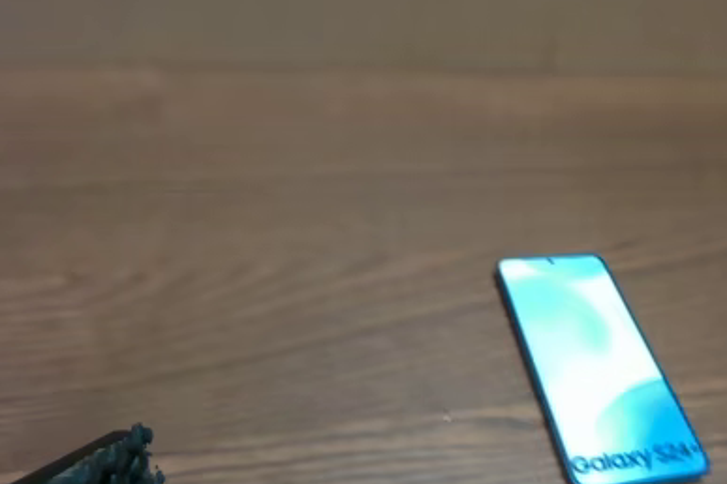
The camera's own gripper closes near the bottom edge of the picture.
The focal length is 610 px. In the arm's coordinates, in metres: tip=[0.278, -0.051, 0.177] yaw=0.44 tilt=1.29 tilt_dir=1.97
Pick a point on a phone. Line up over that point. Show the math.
Phone: pixel (624, 438)
Where the gripper would land: below the picture
Offset right in the picture ≈ 0.119 m
Offset up in the picture ≈ 0.119 m
Picture right, in the arm's axes = (cos(yaw), sin(yaw)) = (cos(0.44), sin(0.44)) = (0.905, 0.426)
Picture up, in the arm's axes = (-sin(yaw), cos(yaw)) = (-0.426, 0.905)
Move = offset right * picture right + offset up * picture up = 0.119 * (0.905, 0.426) + 0.119 * (-0.426, 0.905) = (0.057, 0.158) m
Goal = tip + move = (0.278, -0.051) + (0.057, 0.158) = (0.335, 0.107) m
Distance to move = sqrt(0.057^2 + 0.158^2) = 0.168 m
Lined up before moving (within 0.02 m)? 0.168 >= 0.02, so no
